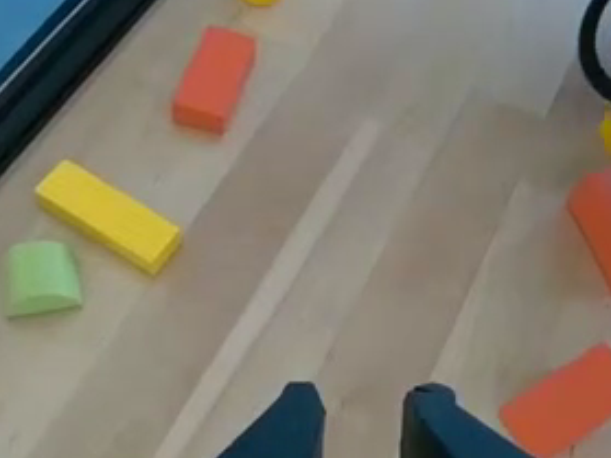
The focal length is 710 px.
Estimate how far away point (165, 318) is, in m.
0.34
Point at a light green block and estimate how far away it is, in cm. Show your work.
Pixel: (42, 272)
Endpoints: (35, 241), (45, 312)
Apparent size = √((45 − 35)² + (312 − 241)²) = 72 px
True size ≈ 3.4 cm
Depth = focal length × true size / apparent size = 710 × 3.4 / 72 = 33.5 cm
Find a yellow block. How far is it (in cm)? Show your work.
Pixel: (77, 198)
Endpoints: (45, 177), (170, 254)
Apparent size = √((170 − 45)² + (254 − 177)²) = 147 px
True size ≈ 7.6 cm
Depth = focal length × true size / apparent size = 710 × 7.6 / 147 = 36.7 cm
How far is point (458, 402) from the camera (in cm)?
33.6
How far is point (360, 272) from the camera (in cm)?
36.2
